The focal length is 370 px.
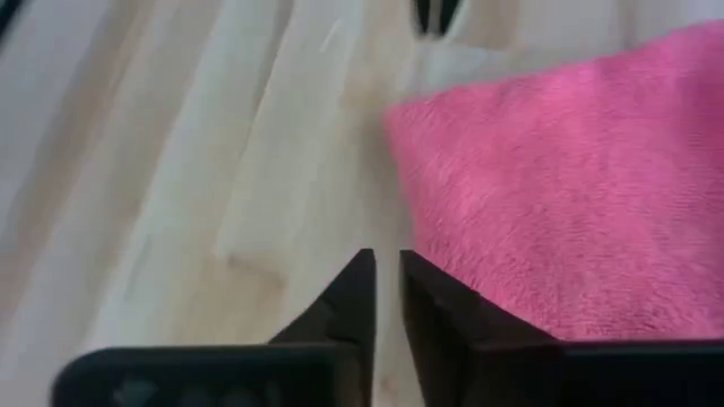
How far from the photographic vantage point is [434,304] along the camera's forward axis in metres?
0.07

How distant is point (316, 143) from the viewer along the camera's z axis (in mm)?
197

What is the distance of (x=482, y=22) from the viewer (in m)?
0.21

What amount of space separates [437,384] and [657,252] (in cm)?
13.4

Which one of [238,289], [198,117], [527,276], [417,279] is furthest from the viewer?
[198,117]

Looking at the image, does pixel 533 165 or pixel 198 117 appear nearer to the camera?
pixel 533 165

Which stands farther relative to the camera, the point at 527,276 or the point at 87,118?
the point at 87,118

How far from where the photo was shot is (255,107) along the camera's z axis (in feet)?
0.68

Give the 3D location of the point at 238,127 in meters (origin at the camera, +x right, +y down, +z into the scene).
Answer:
(-0.069, -0.044, 0.205)

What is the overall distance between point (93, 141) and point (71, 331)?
10.6 cm

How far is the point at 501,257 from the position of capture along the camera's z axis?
0.16 metres

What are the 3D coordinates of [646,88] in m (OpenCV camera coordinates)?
(0.135, -0.055, 0.172)

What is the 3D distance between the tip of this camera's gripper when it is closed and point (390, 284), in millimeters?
64

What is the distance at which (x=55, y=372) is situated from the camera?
17.7 cm

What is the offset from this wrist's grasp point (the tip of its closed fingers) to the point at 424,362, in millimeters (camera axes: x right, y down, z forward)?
(4, 17, -27)

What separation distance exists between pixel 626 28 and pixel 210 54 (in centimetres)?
23.5

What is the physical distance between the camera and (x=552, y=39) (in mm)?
198

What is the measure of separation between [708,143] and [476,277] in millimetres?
121

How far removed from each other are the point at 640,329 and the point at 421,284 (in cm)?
11.7

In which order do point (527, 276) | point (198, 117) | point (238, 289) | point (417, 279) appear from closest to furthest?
point (417, 279) < point (527, 276) < point (238, 289) < point (198, 117)

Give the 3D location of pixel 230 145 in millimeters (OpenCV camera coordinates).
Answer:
(-72, -33, 202)

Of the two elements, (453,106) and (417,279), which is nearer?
(417,279)

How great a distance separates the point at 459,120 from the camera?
179 millimetres

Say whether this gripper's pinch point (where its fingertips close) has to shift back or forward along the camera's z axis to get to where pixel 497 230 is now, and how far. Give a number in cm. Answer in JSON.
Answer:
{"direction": "forward", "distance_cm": 5.2}

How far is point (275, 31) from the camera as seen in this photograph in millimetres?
222

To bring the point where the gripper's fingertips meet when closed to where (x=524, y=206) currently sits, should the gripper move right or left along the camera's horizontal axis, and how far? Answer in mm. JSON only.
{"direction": "right", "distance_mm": 62}

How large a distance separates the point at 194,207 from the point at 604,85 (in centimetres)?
21.5
